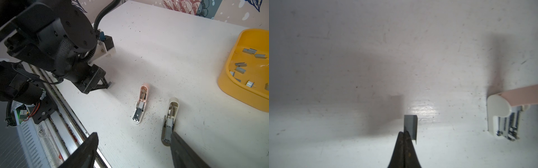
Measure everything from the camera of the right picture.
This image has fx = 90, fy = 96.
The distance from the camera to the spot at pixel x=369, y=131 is 11.4 centimeters.
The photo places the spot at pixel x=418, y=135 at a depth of 12.2 centimeters.
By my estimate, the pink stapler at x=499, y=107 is 11.2 centimeters from the camera.
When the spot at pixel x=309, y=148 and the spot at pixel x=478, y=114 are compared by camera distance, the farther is the spot at pixel x=478, y=114.
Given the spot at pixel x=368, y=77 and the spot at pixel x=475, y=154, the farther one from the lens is the spot at pixel x=475, y=154.
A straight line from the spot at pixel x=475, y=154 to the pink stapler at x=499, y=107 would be 7.6 centimeters long.
